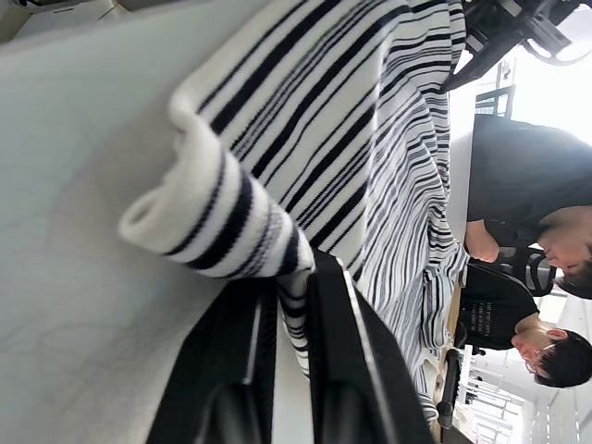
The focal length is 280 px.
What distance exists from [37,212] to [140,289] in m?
0.027

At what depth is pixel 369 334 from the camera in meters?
0.062

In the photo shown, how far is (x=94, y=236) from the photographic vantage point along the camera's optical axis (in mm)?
67

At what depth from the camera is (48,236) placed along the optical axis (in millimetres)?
62

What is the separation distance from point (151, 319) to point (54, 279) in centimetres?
2.3

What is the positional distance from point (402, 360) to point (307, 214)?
5.6 centimetres

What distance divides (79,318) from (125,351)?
13 millimetres

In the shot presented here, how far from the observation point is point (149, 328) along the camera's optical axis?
0.240 feet

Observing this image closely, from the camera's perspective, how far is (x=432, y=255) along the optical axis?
13.46 inches

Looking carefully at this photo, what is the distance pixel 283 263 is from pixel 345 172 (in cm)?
5.1

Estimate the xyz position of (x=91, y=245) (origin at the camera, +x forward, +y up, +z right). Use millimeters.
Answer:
(66, -2, -48)

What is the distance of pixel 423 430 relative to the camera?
1.93 inches

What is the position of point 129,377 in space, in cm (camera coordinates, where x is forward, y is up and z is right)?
(7.3, -3.6, -4.3)

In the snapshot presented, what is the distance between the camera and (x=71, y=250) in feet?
0.212

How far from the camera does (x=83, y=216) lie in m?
0.066

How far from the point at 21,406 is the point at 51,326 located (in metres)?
0.018

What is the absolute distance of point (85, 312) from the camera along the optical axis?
0.219 feet

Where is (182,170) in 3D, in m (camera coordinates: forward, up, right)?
(0.066, 0.016, -0.026)
